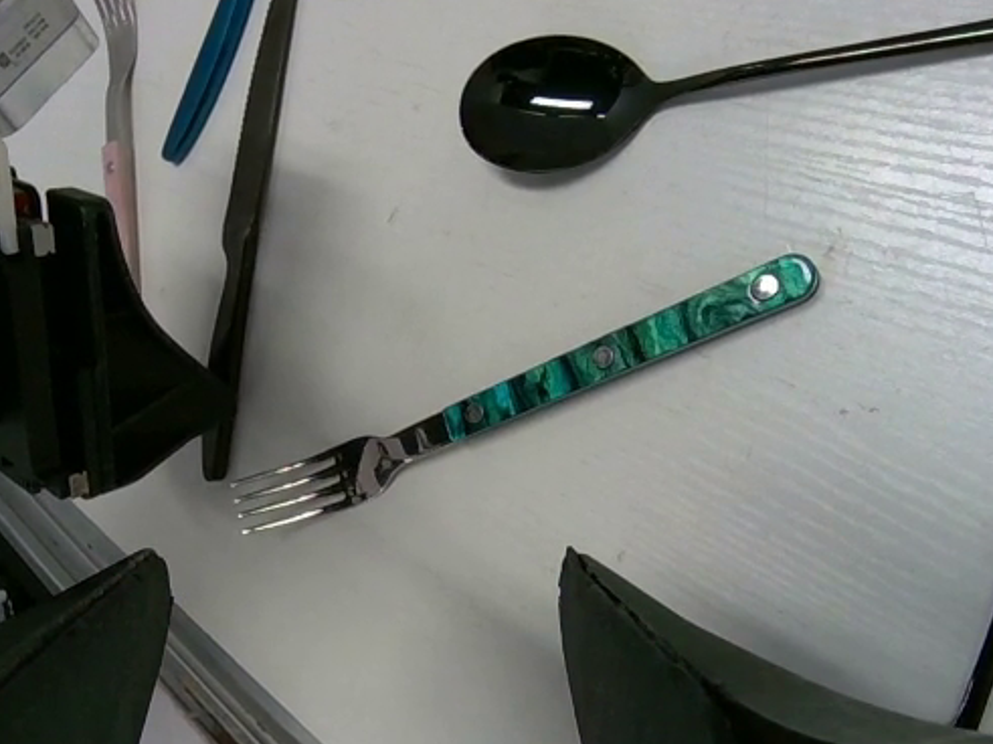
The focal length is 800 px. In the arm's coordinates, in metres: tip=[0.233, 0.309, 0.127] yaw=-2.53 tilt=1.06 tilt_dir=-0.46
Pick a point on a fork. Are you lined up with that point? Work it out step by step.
Fork: pixel (352, 472)
Going straight down, the gripper lands at: (622, 535)
Error right in the image ≈ -0.105 m
Error up in the image ≈ 0.017 m
Image right, in the arm's axes = (cos(yaw), sin(yaw)) = (cos(-2.53), sin(-2.53)) = (-0.819, -0.574)
Image up, in the arm's axes = (-sin(yaw), cos(yaw)) = (0.574, -0.819)
Move = error right * image right + error up * image up = -0.105 * (-0.819, -0.574) + 0.017 * (0.574, -0.819) = (0.096, 0.046) m
New position = tip + move = (0.233, 0.309) + (0.096, 0.046) = (0.329, 0.355) m
Distance to move = sqrt(0.096^2 + 0.046^2) = 0.106 m
Lined up (within 0.02 m)? 0.106 >= 0.02, so no
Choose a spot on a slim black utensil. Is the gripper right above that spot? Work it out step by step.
Slim black utensil: pixel (255, 156)
Going straight down, the gripper lands at: (622, 535)
Error right in the image ≈ -0.157 m
Error up in the image ≈ 0.148 m
Image right, in the arm's axes = (cos(yaw), sin(yaw)) = (cos(-2.53), sin(-2.53)) = (-0.819, -0.574)
Image up, in the arm's axes = (-sin(yaw), cos(yaw)) = (0.574, -0.819)
Move = error right * image right + error up * image up = -0.157 * (-0.819, -0.574) + 0.148 * (0.574, -0.819) = (0.214, -0.031) m
New position = tip + move = (0.233, 0.309) + (0.214, -0.031) = (0.447, 0.278) m
Distance to move = sqrt(0.214^2 + (-0.031)^2) = 0.216 m
Lined up (within 0.02 m)? 0.216 >= 0.02, so no
